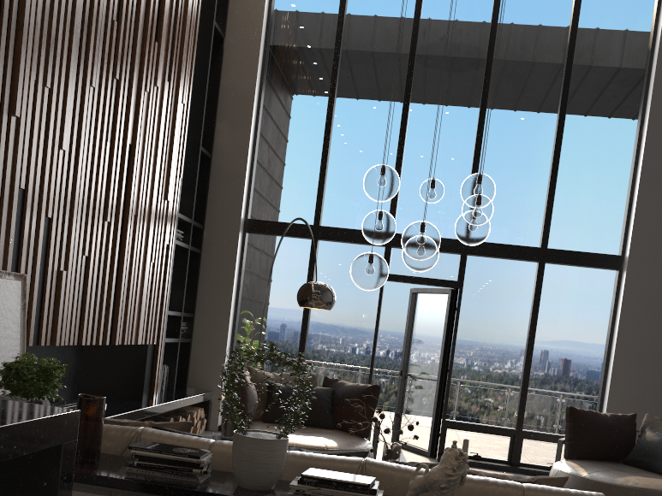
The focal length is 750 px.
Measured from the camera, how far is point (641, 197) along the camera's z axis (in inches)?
327

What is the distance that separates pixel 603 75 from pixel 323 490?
736cm

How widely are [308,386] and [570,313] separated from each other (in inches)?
249

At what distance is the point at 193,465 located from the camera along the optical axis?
2741 mm

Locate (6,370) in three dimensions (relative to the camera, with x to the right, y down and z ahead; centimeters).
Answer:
(-130, 49, 293)

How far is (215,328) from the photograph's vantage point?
28.5ft

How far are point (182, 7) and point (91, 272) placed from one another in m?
2.83

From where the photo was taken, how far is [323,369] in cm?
874

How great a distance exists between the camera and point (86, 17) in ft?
17.3

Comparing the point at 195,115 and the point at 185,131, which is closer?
the point at 185,131

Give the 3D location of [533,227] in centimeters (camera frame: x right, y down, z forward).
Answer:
(228, -22, 866)

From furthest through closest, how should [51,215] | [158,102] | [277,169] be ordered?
[277,169]
[158,102]
[51,215]

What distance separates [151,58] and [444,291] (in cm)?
416

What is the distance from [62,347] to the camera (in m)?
6.13

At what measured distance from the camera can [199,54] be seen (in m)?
8.57

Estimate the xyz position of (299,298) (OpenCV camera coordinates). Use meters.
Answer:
(-0.26, 0.41, 6.05)

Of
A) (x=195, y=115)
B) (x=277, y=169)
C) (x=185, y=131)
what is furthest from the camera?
(x=277, y=169)

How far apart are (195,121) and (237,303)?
6.83 ft

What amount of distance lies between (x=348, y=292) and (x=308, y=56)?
2.79 metres

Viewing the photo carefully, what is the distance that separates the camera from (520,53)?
892cm

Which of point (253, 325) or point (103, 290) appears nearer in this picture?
point (103, 290)

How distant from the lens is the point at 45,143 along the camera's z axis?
15.8 feet

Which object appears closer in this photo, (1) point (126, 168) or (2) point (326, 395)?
(1) point (126, 168)
